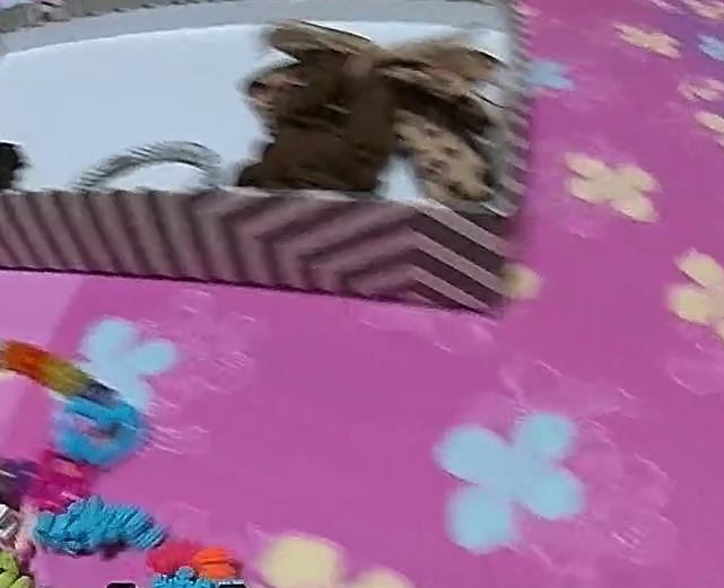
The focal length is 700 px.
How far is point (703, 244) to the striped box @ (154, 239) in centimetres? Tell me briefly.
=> 18.6 centimeters or so.
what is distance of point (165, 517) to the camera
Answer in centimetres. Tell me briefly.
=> Around 15.6 centimeters.
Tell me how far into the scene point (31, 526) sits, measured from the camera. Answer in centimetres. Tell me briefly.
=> Approximately 15.1 centimeters.
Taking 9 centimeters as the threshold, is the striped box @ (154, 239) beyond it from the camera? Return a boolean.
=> True
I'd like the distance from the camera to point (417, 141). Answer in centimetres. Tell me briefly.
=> Looks like 24.3 centimeters.
